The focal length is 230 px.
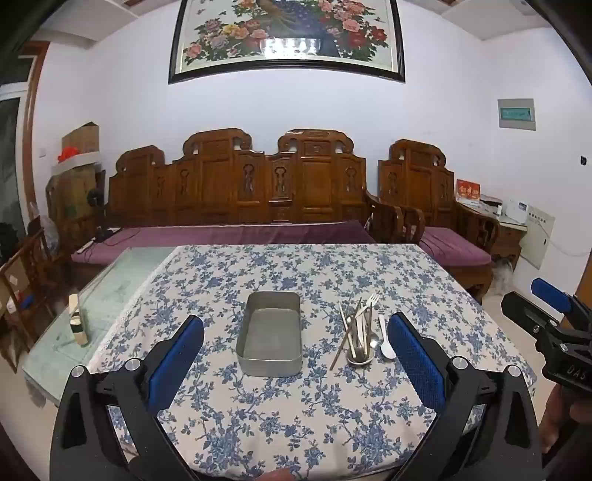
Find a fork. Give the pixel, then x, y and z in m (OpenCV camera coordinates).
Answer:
(371,302), at (0.204, 0.136, 0.582)

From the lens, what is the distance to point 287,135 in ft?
4.632

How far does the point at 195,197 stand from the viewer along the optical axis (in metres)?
1.487

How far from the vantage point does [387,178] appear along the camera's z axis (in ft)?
4.921

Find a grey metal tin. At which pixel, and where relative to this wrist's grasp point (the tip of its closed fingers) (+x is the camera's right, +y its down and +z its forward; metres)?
(271, 333), offset (-0.053, 0.147, 0.351)

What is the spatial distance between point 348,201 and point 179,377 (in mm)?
1551

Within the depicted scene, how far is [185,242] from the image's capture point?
1.220 meters

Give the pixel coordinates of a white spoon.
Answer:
[386,342]

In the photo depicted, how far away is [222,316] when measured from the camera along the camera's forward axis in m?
0.531

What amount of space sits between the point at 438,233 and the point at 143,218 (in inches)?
87.05

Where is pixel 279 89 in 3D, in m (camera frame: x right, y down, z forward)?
(-0.115, -1.129, 1.292)

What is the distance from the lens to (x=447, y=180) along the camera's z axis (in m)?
1.478

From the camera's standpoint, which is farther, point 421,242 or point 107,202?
point 107,202

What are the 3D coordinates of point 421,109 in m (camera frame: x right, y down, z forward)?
(0.978, -1.110, 1.316)

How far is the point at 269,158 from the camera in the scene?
1457 mm

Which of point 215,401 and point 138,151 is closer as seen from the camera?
point 215,401

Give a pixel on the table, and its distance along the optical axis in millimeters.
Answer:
(296, 414), 307 millimeters

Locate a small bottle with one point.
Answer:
[77,325]

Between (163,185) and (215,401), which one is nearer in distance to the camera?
(215,401)

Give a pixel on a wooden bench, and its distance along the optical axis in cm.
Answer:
(236,185), 148.3 cm

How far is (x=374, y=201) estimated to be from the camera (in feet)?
4.222

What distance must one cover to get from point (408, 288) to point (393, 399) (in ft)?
1.304

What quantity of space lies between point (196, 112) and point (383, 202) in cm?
143.8
